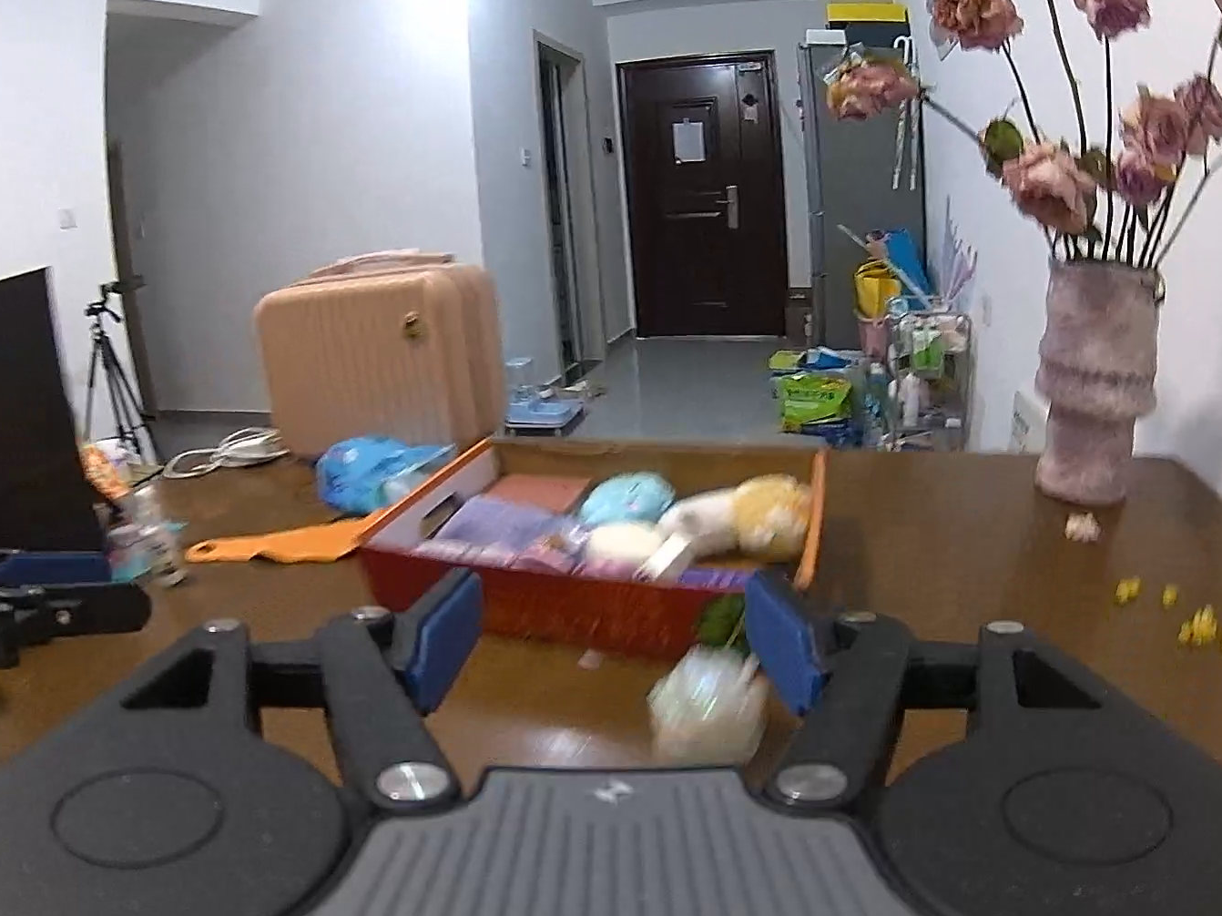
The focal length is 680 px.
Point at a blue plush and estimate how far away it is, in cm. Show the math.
Pixel: (631, 496)
Endpoints: (584, 502), (674, 495)
Apparent size = √((674 − 584)² + (502 − 495)²) = 90 px
True size ≈ 8.2 cm
Depth = focal length × true size ÷ apparent size = 680 × 8.2 ÷ 90 = 62.0 cm
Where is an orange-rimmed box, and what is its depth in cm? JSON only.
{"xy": [605, 615], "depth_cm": 42.5}
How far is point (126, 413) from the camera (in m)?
2.296
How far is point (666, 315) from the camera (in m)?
5.042
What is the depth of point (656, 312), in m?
5.053
